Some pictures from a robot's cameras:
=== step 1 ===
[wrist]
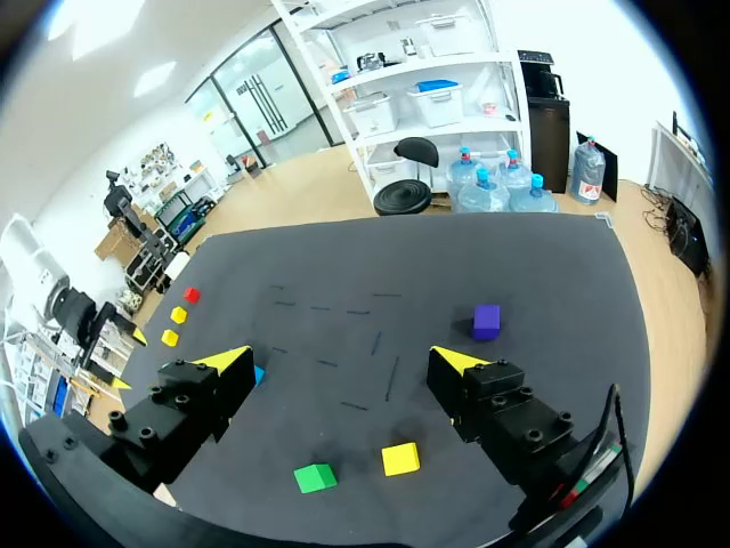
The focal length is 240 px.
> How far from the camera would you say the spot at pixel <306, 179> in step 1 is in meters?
2.81m
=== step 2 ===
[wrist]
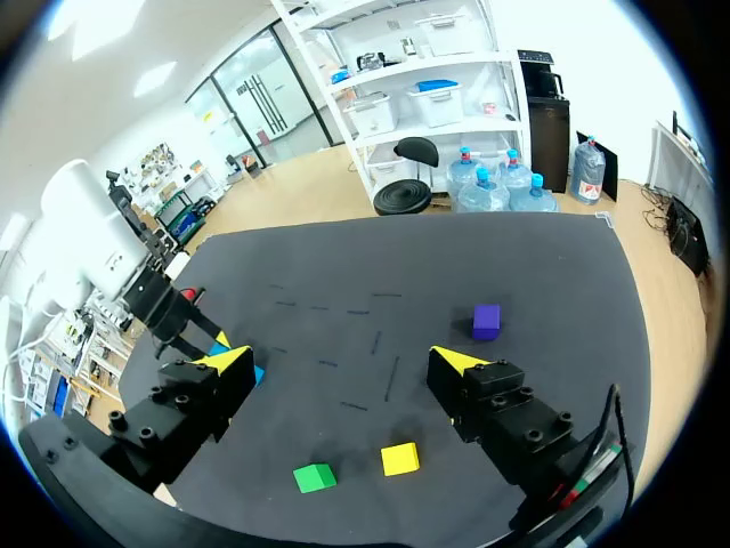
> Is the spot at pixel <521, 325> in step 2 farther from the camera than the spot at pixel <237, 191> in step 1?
no
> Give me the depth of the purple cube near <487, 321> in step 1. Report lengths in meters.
0.23m
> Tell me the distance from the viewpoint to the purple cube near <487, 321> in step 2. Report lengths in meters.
0.23m
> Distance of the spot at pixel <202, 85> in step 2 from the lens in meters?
2.68m
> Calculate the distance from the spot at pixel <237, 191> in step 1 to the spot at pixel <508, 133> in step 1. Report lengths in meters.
4.06m
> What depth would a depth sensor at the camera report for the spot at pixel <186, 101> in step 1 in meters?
2.91m
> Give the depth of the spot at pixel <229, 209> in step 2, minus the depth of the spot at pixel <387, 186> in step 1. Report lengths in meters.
2.05m
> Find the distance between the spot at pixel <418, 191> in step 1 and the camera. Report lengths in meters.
1.17m
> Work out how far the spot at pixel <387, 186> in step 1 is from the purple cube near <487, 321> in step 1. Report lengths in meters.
1.16m
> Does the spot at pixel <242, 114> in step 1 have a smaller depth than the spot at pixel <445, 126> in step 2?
no
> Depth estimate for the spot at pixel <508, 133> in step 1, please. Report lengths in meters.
1.12m
